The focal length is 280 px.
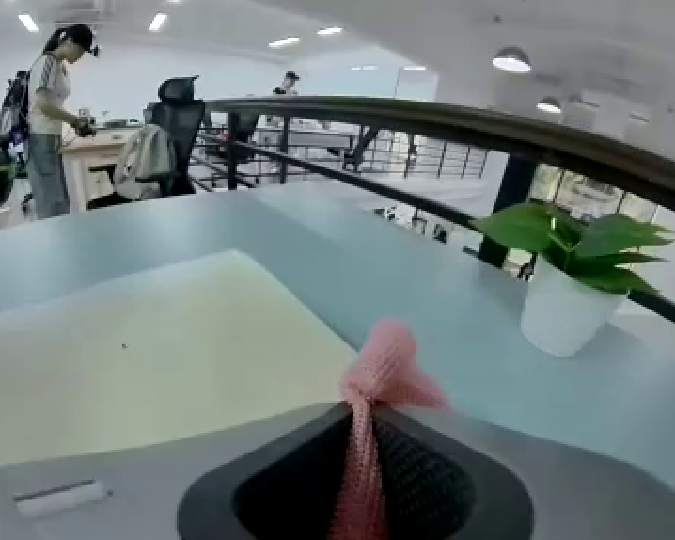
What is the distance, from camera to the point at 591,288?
0.671 ft

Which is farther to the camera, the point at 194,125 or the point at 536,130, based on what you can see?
the point at 194,125

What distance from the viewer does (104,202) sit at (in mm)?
1364

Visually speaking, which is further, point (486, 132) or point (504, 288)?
point (486, 132)

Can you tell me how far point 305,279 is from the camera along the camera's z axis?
1.170 feet

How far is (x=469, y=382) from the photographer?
0.224 m

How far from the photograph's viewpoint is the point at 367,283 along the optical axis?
14.37 inches

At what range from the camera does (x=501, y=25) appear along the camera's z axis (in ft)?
11.638

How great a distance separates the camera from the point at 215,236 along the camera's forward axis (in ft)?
1.445

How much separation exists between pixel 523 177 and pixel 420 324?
0.411 meters

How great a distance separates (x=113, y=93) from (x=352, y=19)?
5.263 metres

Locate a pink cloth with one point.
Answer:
[376,379]

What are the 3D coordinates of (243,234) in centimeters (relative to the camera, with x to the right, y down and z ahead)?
(-15.5, -5.8, 45.9)

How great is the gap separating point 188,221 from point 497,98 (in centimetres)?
787.3

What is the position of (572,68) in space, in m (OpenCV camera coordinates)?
(4.300, -3.742, 3.588)

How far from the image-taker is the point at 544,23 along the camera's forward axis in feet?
9.804

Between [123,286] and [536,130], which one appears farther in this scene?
[536,130]

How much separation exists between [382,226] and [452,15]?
541.2cm
